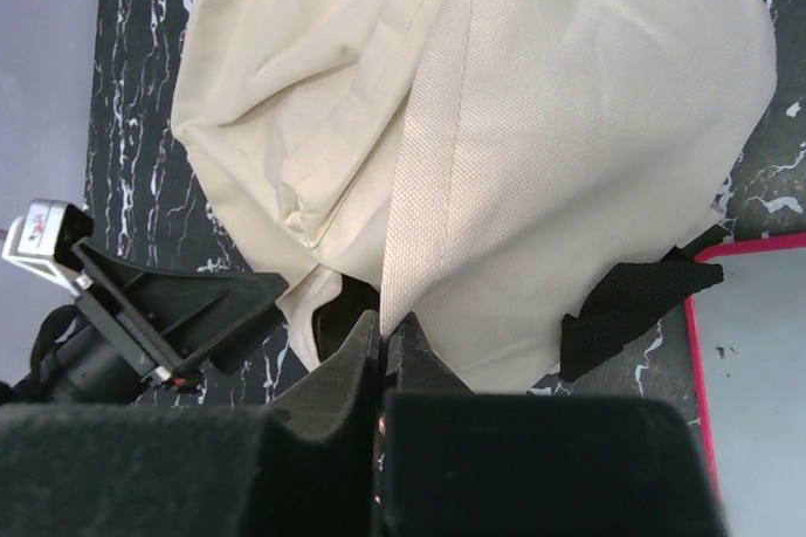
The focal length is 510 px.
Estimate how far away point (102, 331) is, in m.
0.290
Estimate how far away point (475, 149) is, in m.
0.138
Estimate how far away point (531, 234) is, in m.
0.159
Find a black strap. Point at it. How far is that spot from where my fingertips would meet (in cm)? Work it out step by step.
Where the fingertips would meet: at (388, 321), depth: about 14.9 cm
Black strap: at (639, 291), depth: about 20.9 cm
Ahead = object depth - fingertip depth = 20.9 - 14.9 = 6.0 cm
Right of the fingertips: about 10.1 cm
Down from the fingertips: about -0.5 cm
Total distance = sqrt(ahead^2 + right^2 + down^2) = sqrt(6.0^2 + 10.1^2 + (-0.5)^2) = 11.8 cm
